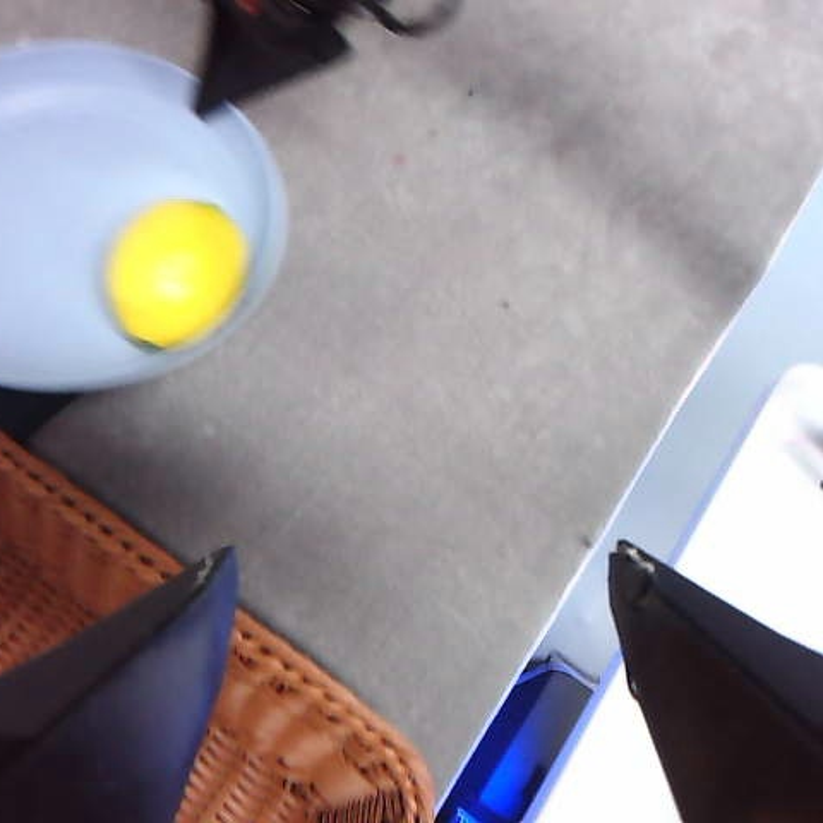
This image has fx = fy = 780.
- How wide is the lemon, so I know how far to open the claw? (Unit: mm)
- 84 millimeters
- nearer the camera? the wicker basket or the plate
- the wicker basket
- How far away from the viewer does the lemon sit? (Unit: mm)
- 418 millimeters
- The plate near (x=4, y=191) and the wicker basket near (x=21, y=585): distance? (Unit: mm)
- 240 millimeters
